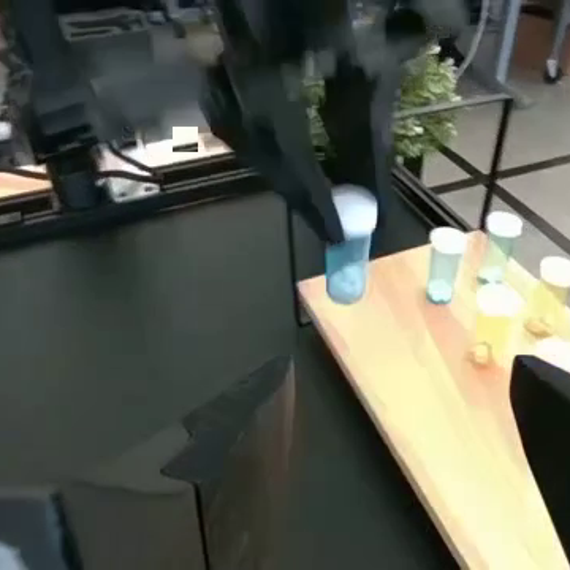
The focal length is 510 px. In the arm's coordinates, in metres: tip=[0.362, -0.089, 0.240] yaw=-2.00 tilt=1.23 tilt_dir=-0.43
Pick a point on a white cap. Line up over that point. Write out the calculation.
White cap: at (355, 209)
Going straight down, the gripper lands: below the picture
Gap right in the picture ~ -0.009 m
Gap up in the picture ~ 0.149 m
Picture right, in the arm's axes = (cos(yaw), sin(yaw)) = (cos(-2.00), sin(-2.00)) = (-0.416, -0.909)
Picture up, in the arm's axes = (-sin(yaw), cos(yaw)) = (0.909, -0.416)
Move = gap right * picture right + gap up * picture up = -0.009 * (-0.416, -0.909) + 0.149 * (0.909, -0.416) = (0.139, -0.054) m
Target = tip + move = (0.362, -0.089) + (0.139, -0.054) = (0.501, -0.143) m
Length of the move = sqrt(0.139**2 + (-0.054)**2) = 0.149 m
Lined up before the move (within 0.02 m)? 0.149 >= 0.02, so no
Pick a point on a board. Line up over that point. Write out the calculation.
Board: at (417, 380)
Going straight down, the gripper lands: below the picture
Gap right in the picture ~ 0.036 m
Gap up in the picture ~ 0.165 m
Picture right, in the arm's axes = (cos(yaw), sin(yaw)) = (cos(-2.00), sin(-2.00)) = (-0.416, -0.909)
Picture up, in the arm's axes = (-sin(yaw), cos(yaw)) = (0.909, -0.416)
Move = gap right * picture right + gap up * picture up = 0.036 * (-0.416, -0.909) + 0.165 * (0.909, -0.416) = (0.135, -0.101) m
Target = tip + move = (0.362, -0.089) + (0.135, -0.101) = (0.497, -0.190) m
Length of the move = sqrt(0.135**2 + (-0.101)**2) = 0.169 m
Lined up before the move (within 0.02 m)? 0.169 >= 0.02, so no
